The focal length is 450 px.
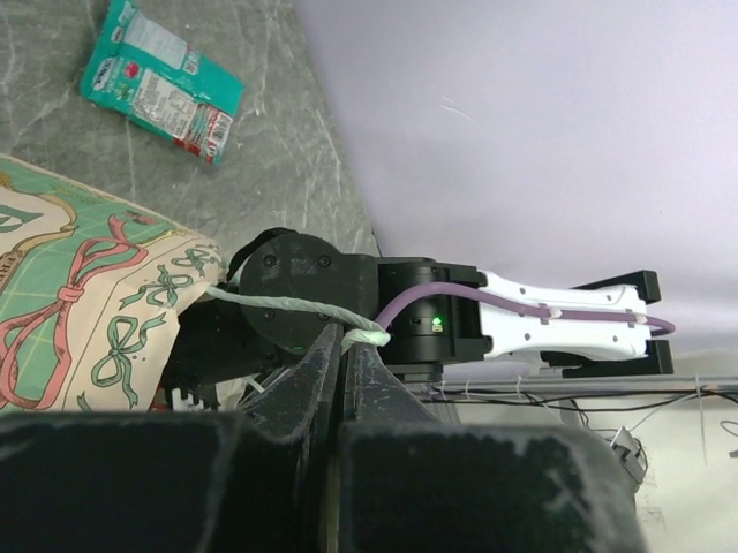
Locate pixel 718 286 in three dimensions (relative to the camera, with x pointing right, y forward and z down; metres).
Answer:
(0.555, 0.705, 0.010)

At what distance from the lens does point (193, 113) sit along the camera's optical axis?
1.610 feet

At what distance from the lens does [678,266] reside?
28.25 inches

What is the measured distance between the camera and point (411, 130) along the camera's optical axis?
81.0cm

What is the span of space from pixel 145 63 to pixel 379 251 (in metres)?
0.568

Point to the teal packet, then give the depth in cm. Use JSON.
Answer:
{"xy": [162, 77], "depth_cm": 46.6}

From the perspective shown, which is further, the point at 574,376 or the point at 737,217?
the point at 737,217

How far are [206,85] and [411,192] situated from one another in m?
0.448

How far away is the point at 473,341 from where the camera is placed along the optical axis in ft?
0.984

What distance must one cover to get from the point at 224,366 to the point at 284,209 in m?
0.416

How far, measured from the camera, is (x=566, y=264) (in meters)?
0.792

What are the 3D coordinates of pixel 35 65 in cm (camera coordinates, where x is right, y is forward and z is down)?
(-30.2, 40.5, -19.5)

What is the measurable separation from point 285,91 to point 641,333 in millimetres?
600

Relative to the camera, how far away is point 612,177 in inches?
27.76

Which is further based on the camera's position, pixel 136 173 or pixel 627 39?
pixel 627 39

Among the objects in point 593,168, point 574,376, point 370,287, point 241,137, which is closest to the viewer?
point 370,287

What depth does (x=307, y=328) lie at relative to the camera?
21.6 cm

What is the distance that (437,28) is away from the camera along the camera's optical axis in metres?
0.724
